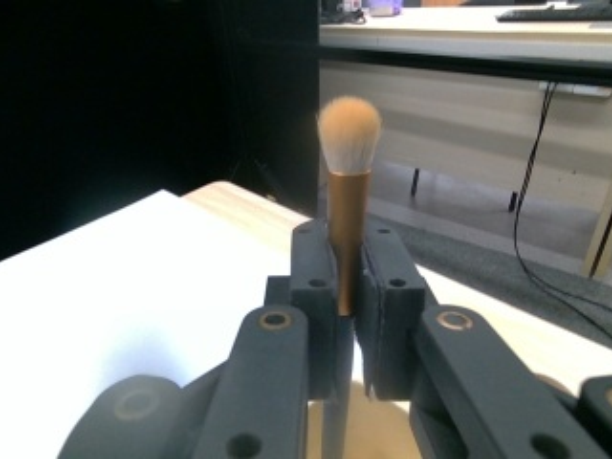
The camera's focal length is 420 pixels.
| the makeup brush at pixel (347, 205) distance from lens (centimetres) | 9.1 |
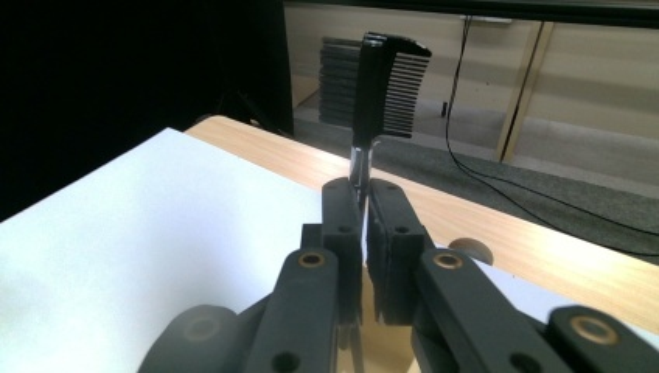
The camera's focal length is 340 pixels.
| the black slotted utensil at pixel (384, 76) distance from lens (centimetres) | 8.2 |
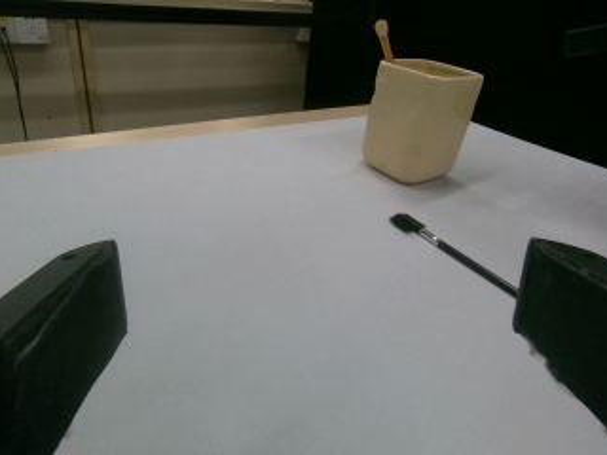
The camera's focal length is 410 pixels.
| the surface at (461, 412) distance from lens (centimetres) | 20.9 |
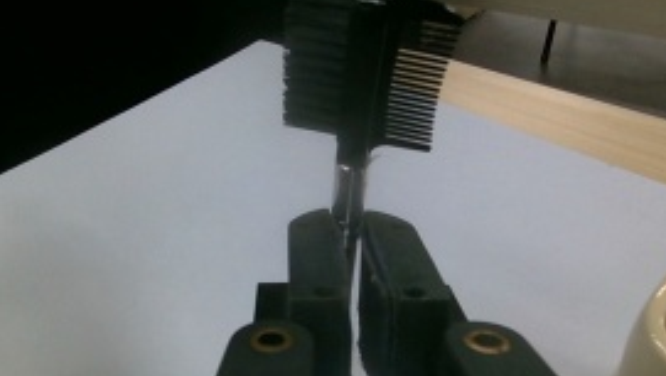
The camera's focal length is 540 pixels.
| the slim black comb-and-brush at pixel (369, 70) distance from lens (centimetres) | 8.7 |
